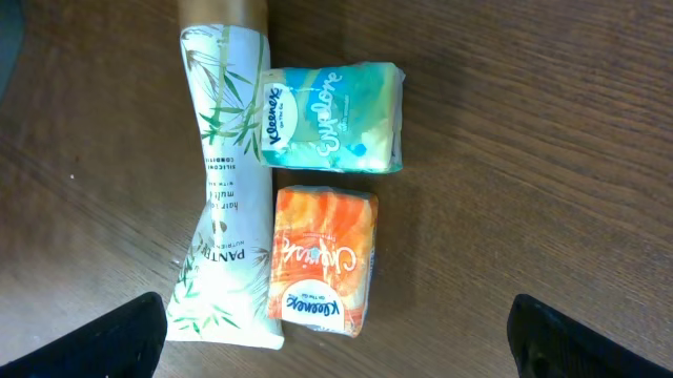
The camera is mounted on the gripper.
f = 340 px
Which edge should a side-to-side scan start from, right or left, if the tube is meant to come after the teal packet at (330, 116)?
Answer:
Right
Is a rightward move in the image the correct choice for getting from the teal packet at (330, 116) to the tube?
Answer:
No
